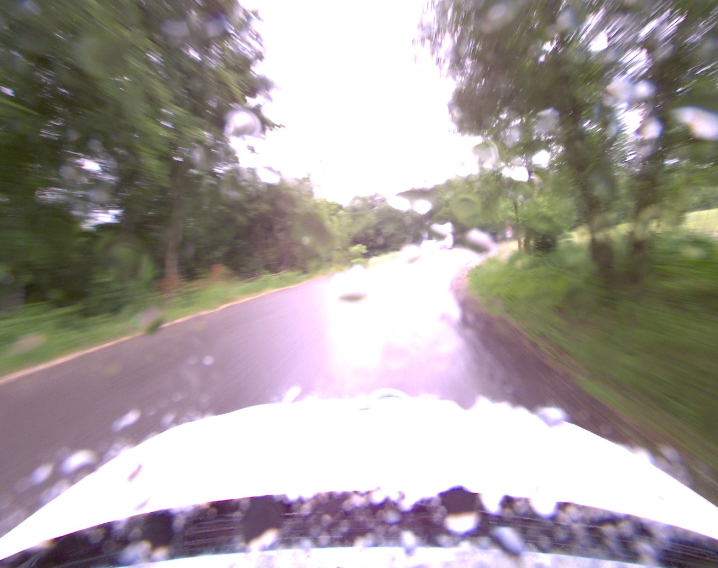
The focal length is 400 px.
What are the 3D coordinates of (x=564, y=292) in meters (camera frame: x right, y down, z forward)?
(4.49, 0.16, 8.72)

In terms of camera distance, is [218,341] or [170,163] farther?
[170,163]

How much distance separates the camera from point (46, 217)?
1574cm

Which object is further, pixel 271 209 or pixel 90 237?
pixel 271 209

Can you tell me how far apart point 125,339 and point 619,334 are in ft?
26.5

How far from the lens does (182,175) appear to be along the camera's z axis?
709 inches

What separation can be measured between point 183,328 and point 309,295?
5.25 m

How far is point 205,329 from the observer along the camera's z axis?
7531 millimetres

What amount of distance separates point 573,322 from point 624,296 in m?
0.96

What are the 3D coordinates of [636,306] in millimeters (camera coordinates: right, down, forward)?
(4602, 356, 6620)

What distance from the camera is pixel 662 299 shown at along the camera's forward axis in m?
7.02

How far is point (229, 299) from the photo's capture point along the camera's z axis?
11273 millimetres

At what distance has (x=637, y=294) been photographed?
6.82m

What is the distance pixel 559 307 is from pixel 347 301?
5329mm

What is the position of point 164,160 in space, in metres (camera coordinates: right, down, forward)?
(-7.45, -4.67, 15.06)

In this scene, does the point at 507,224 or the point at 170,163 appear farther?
the point at 507,224

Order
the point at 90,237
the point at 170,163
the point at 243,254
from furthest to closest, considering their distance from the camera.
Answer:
the point at 243,254
the point at 90,237
the point at 170,163

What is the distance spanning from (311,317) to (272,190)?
705 inches

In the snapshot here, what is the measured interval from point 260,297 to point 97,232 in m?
13.2

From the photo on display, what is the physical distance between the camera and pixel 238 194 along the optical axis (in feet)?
75.7

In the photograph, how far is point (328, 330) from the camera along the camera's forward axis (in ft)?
24.3

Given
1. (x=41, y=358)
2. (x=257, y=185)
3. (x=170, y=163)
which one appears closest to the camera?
(x=41, y=358)

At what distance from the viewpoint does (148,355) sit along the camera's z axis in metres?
5.79
